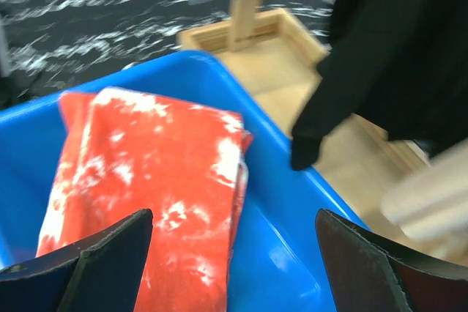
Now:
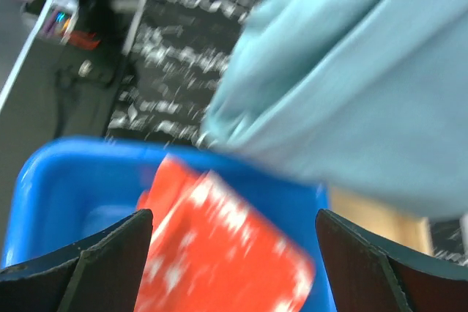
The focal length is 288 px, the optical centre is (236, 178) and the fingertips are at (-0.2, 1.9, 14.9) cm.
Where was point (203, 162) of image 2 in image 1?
[99, 85]
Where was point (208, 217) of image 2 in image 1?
[120, 109]
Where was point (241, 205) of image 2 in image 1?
[145, 93]
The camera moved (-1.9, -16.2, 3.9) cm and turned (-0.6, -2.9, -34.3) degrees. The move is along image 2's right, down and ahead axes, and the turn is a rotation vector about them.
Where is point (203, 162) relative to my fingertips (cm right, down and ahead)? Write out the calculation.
Same point in image 1: (99, 85)
Lens distortion: small
Corrected for the turn = (99, 85) rotated by (0.6, 2.9, 34.3) degrees = (190, 27)
Parallax in y = 27 - 162 = -135 px
Pixels from centre = 27 - 178 = -151 px
Depth = (focal length × move down - pixels from centre × move ahead) / parallax = (288 × (-16.2) - (-151) × 3.9) / (-135) = (-4665.6 - (-588.9)) / (-135) = -4076.7 / (-135) = 30.2 cm
Right of the camera = (x - centre x) × depth / focal length = (203 - 236) × 30.2 / 288 = -3.5 cm
Down from the camera = (y - centre y) × depth / focal length = (162 - 178) × 30.2 / 288 = -1.7 cm
From the fingertips = (right, down, depth) - fingertips = (-3.5, -1.7, 30.2) - (-0.2, 1.9, 14.9) = (-3.3, -3.6, 15.3) cm
Would closing now pinch that exact spot? no
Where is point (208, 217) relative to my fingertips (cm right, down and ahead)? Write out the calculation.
Same point in image 1: (120, 109)
Lens distortion: small
Corrected for the turn = (120, 109) rotated by (0.6, 2.9, 34.3) degrees = (194, 58)
Parallax in y = 58 - 217 = -159 px
Pixels from centre = 58 - 178 = -120 px
Depth = (focal length × move down - pixels from centre × move ahead) / parallax = (288 × (-16.2) - (-120) × 3.9) / (-159) = (-4665.6 - (-468)) / (-159) = -4197.6 / (-159) = 26.4 cm
Right of the camera = (x - centre x) × depth / focal length = (208 - 236) × 26.4 / 288 = -2.6 cm
Down from the camera = (y - centre y) × depth / focal length = (217 - 178) × 26.4 / 288 = 3.6 cm
From the fingertips = (right, down, depth) - fingertips = (-2.6, 3.6, 26.4) - (-0.2, 1.9, 14.9) = (-2.4, 1.7, 11.5) cm
Would closing now pinch that exact spot? no
